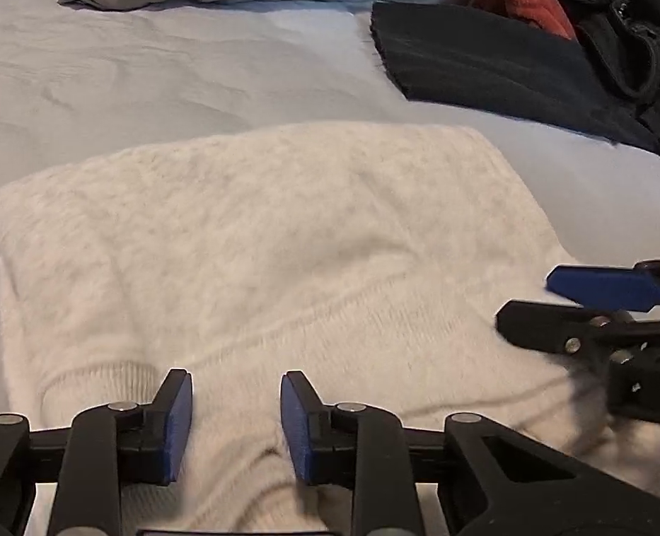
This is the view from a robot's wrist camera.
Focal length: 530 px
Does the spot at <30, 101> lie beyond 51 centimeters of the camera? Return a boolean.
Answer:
False
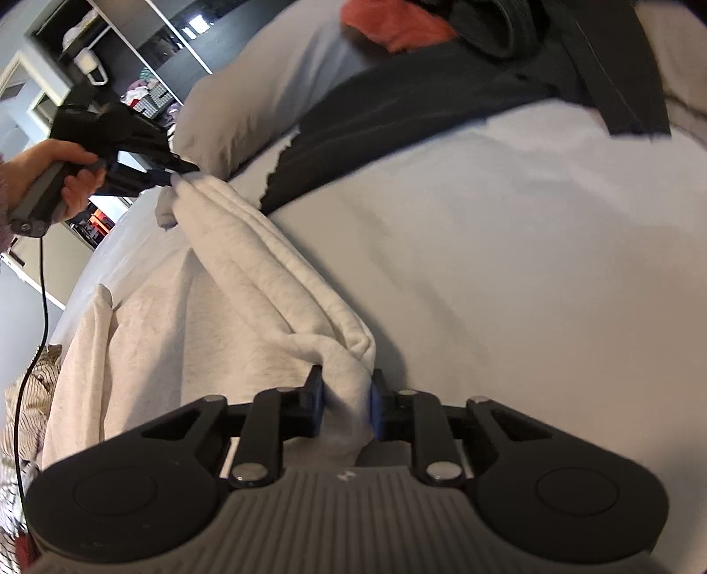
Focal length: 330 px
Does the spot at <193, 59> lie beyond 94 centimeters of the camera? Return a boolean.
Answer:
True
